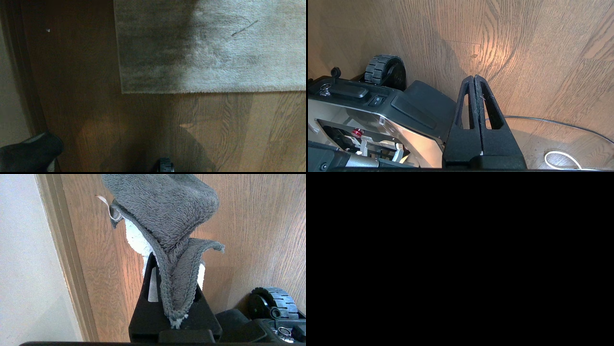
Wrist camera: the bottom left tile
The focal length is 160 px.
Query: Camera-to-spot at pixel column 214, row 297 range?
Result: It's roughly 0.555 m from the lens.
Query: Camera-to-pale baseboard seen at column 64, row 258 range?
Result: It's roughly 0.434 m from the lens.
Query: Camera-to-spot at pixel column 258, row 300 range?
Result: It's roughly 0.477 m from the lens.
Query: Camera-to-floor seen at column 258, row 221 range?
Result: It's roughly 0.442 m from the lens.
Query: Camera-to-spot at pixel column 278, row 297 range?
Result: It's roughly 0.431 m from the lens.
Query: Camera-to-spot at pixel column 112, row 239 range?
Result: It's roughly 0.475 m from the lens.
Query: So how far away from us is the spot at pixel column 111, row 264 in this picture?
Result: About 0.511 m.
